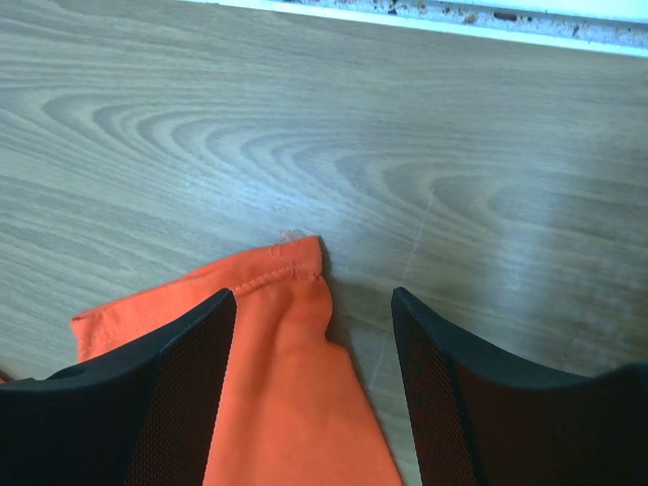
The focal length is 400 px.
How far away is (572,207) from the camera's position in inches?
5.87

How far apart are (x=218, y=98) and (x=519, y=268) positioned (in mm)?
153

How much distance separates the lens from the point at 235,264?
0.626ft

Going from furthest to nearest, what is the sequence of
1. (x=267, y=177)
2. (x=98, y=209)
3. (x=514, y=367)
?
(x=98, y=209)
(x=267, y=177)
(x=514, y=367)

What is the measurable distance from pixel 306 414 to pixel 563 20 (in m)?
0.19

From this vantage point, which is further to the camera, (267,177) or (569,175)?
(267,177)

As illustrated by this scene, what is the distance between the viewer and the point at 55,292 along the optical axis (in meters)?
0.23

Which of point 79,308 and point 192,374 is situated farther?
point 79,308

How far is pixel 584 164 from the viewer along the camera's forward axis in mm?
147

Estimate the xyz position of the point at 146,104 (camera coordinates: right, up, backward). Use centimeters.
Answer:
(-9.1, 7.1, -20.0)

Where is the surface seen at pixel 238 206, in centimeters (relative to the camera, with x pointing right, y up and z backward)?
(-4.1, 1.9, -18.9)

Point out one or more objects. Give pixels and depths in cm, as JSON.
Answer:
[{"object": "white rail", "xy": [456, 24], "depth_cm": 15.7}]

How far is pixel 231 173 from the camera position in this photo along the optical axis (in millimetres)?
189

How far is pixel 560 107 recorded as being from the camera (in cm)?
14.8

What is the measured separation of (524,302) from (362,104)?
10.4cm

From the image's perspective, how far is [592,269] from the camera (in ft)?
0.49

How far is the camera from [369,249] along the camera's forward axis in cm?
17.3

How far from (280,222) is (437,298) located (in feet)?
0.25
